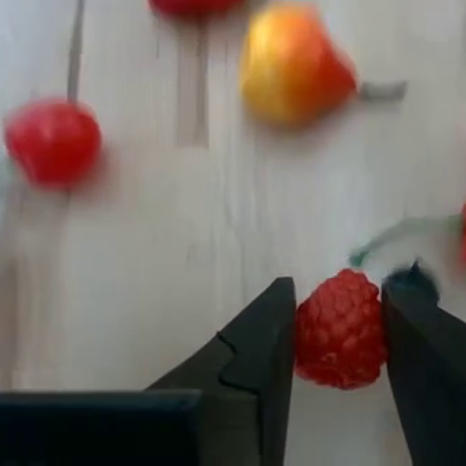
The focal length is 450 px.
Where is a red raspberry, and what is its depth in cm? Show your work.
Pixel: (338, 329)
Endpoints: (340, 271), (340, 389)
Span in the image = 389 - 271 = 118 px
True span ~ 2.5 cm
Distance from the camera = focal length * true span / span in the image = 450 * 2.5 / 118 = 9.5 cm
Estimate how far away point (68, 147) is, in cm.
12.1
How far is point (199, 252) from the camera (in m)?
0.126
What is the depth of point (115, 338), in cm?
12.0
